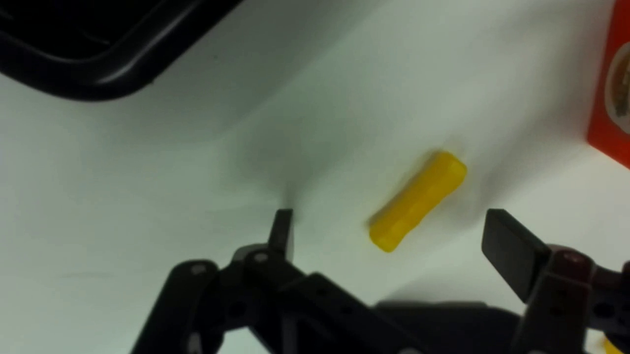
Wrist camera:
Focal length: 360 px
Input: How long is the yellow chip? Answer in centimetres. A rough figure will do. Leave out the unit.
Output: 5
